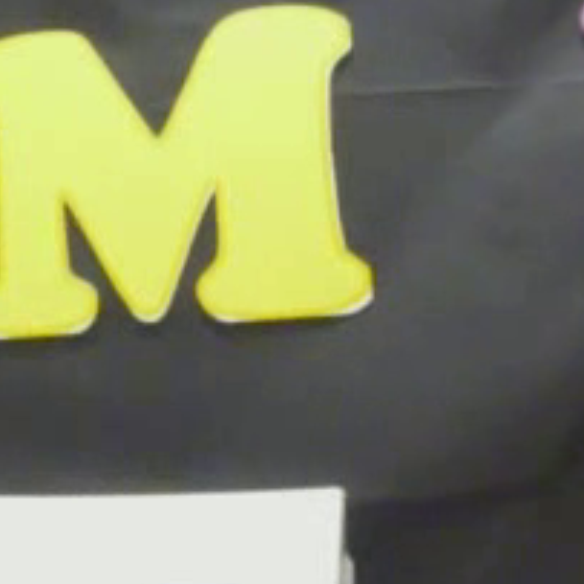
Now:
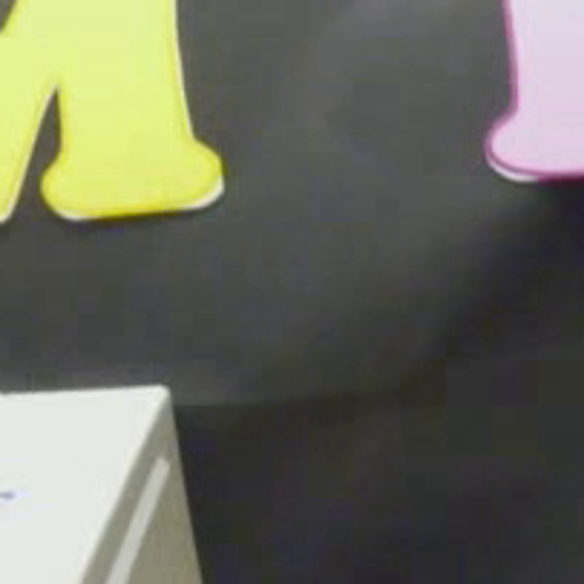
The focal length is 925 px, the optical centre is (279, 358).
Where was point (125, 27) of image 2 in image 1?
[281, 138]
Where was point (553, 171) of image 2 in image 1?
out of view
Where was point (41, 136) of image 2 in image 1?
[197, 241]
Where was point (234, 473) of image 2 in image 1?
[380, 563]
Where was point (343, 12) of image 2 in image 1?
[489, 129]
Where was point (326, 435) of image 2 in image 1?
[464, 529]
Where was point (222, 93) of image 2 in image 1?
[372, 205]
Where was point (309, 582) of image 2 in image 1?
out of view
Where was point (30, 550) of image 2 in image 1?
out of view
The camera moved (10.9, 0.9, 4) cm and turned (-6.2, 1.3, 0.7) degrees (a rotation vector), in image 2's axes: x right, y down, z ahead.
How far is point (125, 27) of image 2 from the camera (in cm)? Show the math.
In image 1: (281, 138)
Lens distortion: too large to triangulate
Estimated depth ≈ 71.7 cm
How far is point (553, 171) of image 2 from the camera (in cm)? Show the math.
In image 1: out of view, so can't triangulate
Estimated depth ≈ 70.0 cm
